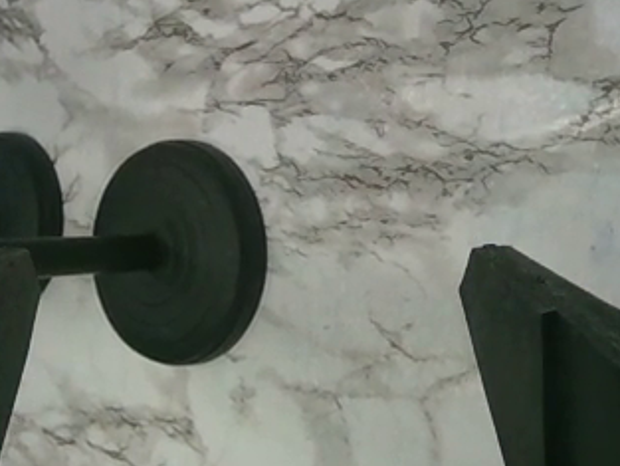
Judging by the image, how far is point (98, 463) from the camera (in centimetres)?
43.1

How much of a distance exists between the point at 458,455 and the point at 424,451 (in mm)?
14

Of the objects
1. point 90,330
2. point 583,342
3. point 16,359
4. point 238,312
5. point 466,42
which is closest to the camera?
point 583,342

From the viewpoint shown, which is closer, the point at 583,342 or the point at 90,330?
the point at 583,342

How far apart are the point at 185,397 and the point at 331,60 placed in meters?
0.180

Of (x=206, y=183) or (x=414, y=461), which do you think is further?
(x=206, y=183)

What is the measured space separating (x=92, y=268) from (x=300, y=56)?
131 mm

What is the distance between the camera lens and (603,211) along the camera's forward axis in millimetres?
268

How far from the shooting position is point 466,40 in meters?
0.295

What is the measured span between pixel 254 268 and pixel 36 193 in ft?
0.536

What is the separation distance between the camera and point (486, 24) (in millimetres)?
290

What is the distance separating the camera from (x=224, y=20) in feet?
1.215

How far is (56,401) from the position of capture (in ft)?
1.488

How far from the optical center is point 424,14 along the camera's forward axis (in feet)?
1.002

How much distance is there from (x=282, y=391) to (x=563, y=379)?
261 mm

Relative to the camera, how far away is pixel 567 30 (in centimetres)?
27.2

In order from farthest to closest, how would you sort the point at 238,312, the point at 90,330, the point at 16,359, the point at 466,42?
1. the point at 90,330
2. the point at 238,312
3. the point at 466,42
4. the point at 16,359

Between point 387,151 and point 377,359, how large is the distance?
0.085m

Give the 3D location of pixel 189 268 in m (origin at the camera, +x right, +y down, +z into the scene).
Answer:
(-0.056, 0.016, 0.363)

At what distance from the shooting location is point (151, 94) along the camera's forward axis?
0.401m

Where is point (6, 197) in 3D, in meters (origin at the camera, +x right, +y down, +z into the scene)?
(-0.180, -0.021, 0.454)

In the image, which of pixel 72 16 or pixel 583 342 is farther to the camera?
pixel 72 16

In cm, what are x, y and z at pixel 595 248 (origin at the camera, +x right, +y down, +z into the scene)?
(9.7, 0.5, 27.0)
